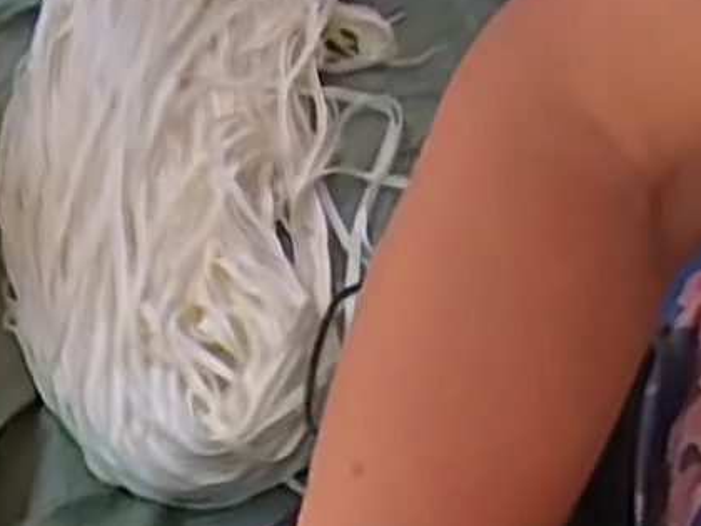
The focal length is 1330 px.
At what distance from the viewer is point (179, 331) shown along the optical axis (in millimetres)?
802

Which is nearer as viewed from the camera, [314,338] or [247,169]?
[314,338]

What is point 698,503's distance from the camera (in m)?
0.37

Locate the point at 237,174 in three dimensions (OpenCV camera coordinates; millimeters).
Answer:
(-75, -59, 889)

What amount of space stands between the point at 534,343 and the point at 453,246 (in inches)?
1.23

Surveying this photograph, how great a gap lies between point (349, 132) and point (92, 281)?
22.6cm

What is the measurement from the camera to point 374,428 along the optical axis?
1.082 feet

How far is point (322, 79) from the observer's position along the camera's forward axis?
3.207ft

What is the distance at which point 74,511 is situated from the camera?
76.7cm

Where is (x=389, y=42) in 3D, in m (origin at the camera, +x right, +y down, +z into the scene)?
(0.030, -0.167, 1.013)

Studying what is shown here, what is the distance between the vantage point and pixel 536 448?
331mm

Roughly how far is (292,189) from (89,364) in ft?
0.65

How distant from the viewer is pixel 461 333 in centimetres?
32.4

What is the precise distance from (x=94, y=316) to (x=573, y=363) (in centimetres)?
54.3

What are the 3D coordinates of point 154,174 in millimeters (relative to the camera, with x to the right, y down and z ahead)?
(-132, -59, 899)

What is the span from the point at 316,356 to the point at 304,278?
3.64 inches

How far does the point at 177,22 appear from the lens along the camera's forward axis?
38.22 inches

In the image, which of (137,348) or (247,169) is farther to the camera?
(247,169)

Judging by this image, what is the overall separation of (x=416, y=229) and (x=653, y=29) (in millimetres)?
75

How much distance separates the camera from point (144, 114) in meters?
0.94
